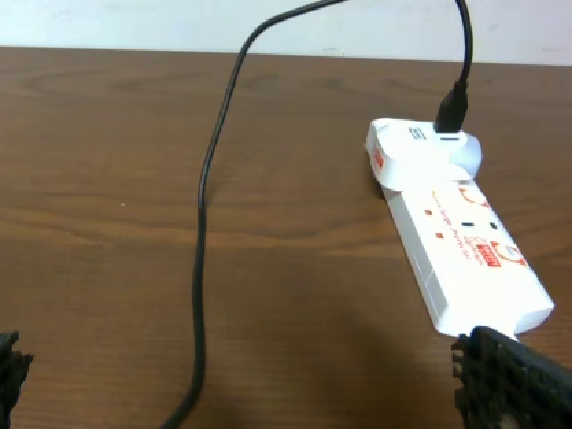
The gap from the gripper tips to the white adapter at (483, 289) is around 0.203 metres.
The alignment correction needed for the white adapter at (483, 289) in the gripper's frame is 0.138 metres to the right and 0.069 metres down.
